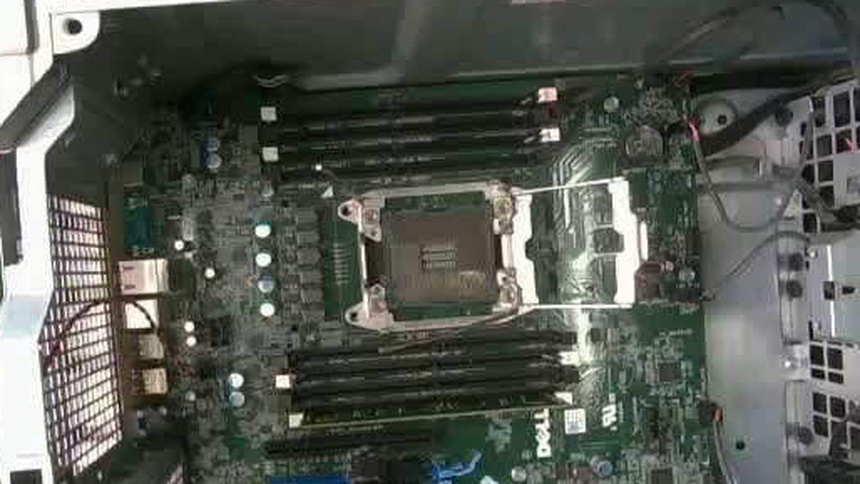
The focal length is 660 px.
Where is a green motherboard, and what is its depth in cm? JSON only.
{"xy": [445, 273], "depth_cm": 35.2}
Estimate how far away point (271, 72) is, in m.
0.319
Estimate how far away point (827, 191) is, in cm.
34.4
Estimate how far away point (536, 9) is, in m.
0.258
